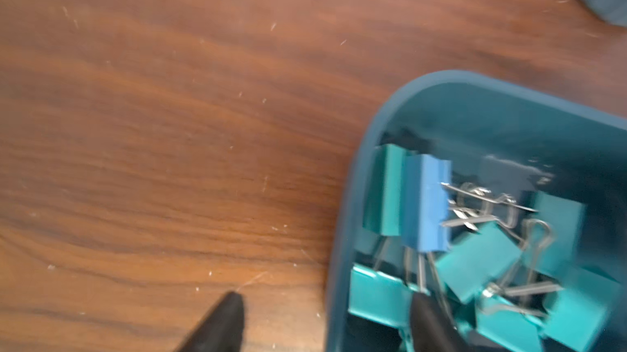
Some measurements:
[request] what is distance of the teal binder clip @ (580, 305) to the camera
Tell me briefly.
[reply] It's roughly 6.7in from the lens.
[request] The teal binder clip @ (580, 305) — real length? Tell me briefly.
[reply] around 1.9in
